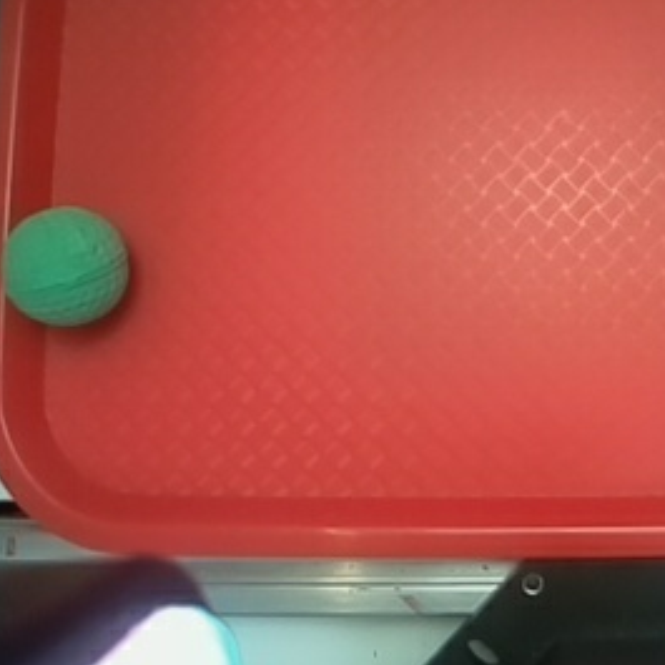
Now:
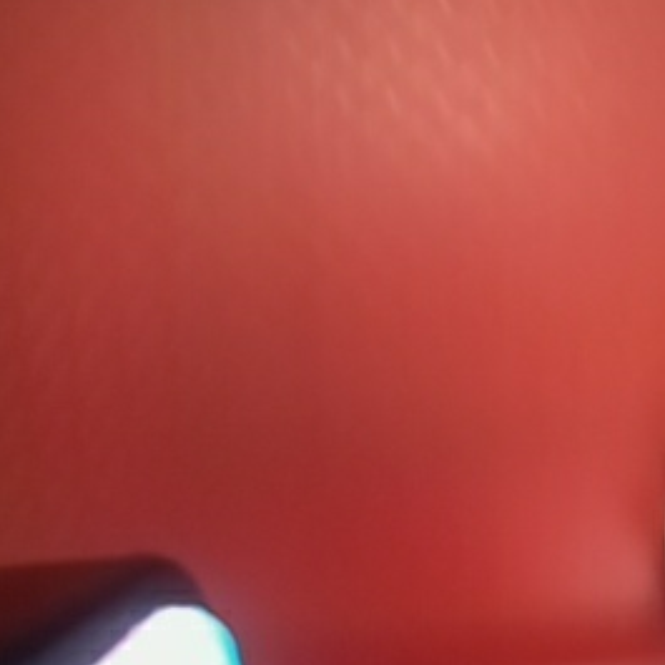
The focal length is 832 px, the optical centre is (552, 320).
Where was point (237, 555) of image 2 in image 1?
[393, 433]
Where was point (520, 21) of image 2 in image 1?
[586, 63]
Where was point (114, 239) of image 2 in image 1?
[324, 212]
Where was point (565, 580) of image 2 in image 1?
[638, 464]
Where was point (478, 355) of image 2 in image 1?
[564, 286]
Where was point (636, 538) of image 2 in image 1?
out of view
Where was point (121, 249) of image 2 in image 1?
[328, 218]
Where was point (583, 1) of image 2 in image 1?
[627, 48]
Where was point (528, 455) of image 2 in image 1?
[604, 361]
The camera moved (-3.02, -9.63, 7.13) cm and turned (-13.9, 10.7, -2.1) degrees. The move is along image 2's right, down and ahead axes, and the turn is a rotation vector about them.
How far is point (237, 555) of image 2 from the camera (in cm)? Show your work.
In image 1: (393, 433)
Lens distortion: small
Without the rotation = (393, 433) rotated by (13.9, -10.7, 2.1) degrees = (223, 221)
Parallax in y = 221 - 555 = -334 px
Pixels from centre = 221 - 320 = -99 px
Depth = (focal length * move down - pixels from centre * move ahead) / parallax = (832 * (-9.63) - (-99) * 7.13) / (-334) = (-8012.16 - (-705.87)) / (-334) = -7306.29 / (-334) = 21.9 cm
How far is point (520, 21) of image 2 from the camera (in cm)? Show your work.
In image 1: (586, 63)
Lens distortion: small
Without the rotation = (586, 63) rotated by (13.9, -10.7, 2.1) degrees = (439, -187)
Parallax in y = -187 - 21 = -208 px
Pixels from centre = -187 - 320 = -507 px
Depth = (focal length * move down - pixels from centre * move ahead) / parallax = (832 * (-9.63) - (-507) * 7.13) / (-208) = (-8012.16 - (-3614.91)) / (-208) = -4397.25 / (-208) = 21.1 cm
